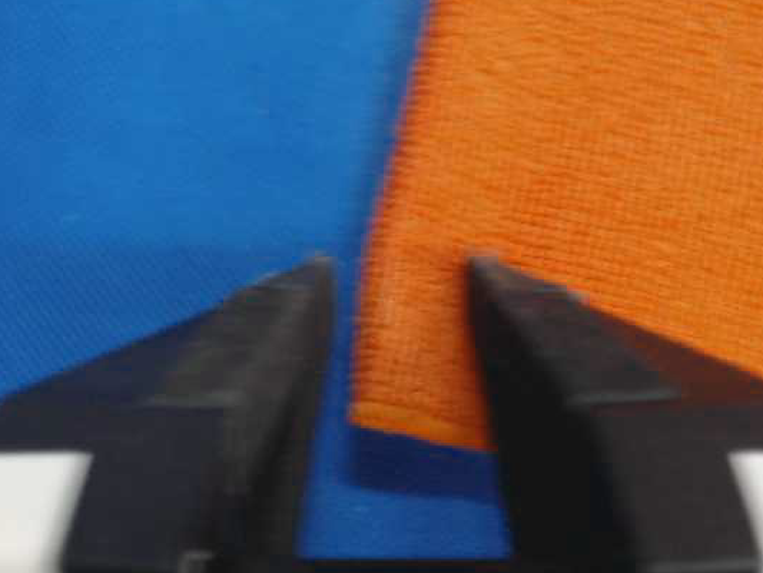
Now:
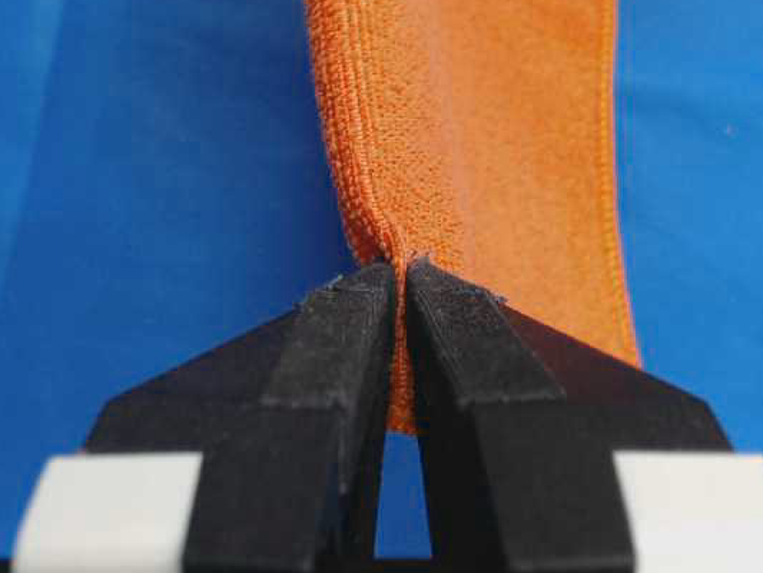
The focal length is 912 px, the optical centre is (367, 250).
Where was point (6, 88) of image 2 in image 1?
out of view
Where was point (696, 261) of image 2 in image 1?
out of view
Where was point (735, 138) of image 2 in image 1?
out of view
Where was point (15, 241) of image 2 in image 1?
out of view
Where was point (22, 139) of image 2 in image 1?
out of view
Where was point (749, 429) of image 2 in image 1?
out of view
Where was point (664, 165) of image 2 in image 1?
out of view
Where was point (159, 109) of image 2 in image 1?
out of view
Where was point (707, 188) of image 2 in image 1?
out of view
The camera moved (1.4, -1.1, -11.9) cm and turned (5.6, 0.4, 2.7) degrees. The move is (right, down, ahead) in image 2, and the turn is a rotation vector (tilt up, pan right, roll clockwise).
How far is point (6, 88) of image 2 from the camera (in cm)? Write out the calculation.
Same point in image 1: out of view, so can't triangulate
Estimated depth ≈ 29.8 cm
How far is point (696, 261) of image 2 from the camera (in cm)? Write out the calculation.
Same point in image 1: out of view, so can't triangulate
Estimated depth ≈ 27.9 cm
